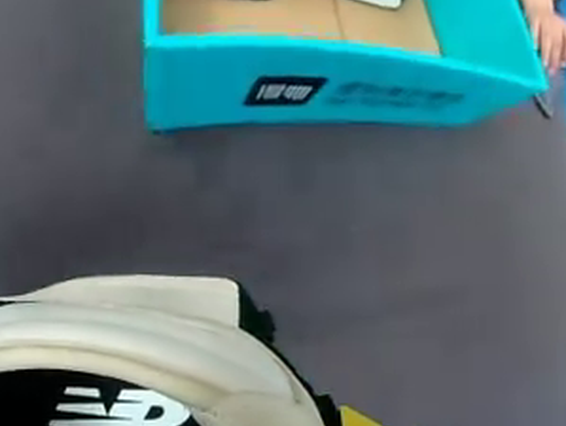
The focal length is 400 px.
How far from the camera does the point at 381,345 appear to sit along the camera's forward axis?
37.4cm

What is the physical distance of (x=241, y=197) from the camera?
355 millimetres

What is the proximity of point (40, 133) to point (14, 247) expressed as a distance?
0.101m

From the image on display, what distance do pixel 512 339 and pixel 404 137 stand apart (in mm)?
295

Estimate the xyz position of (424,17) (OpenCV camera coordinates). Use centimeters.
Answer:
(18.4, -27.0, 47.1)

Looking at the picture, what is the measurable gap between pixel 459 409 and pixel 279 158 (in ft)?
1.146

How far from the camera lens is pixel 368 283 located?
1.250ft

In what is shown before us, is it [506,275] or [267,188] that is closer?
[267,188]

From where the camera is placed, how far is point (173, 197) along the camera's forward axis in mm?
336

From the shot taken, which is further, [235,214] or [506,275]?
[506,275]

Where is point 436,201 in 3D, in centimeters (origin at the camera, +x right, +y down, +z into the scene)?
(17.1, -1.5, 42.5)

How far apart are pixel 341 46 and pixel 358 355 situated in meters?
0.277

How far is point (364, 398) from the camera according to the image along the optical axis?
0.358 metres

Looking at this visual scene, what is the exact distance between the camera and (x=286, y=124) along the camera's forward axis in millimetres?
379

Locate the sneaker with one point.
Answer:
[63,368]

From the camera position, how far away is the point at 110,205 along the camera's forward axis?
1.040 ft

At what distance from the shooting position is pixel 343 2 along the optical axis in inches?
16.86

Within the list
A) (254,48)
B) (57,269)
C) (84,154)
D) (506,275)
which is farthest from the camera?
(506,275)
